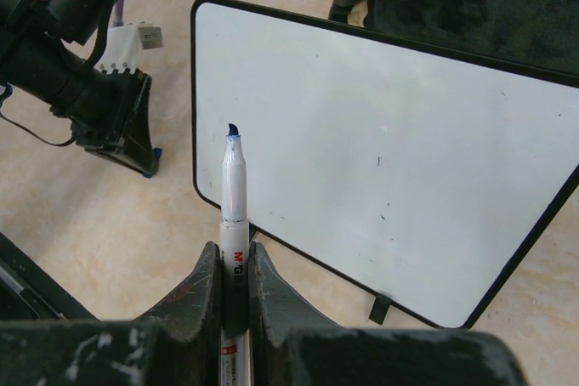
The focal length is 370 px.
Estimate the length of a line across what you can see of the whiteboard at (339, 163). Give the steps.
Actual size: about 29.7 cm
Edges: (194, 131), (555, 212)
Apparent size = sqrt((555 - 194)^2 + (212 - 131)^2) = 370 px
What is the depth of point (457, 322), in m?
0.291
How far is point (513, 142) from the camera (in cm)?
21.3
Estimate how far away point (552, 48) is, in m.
0.310
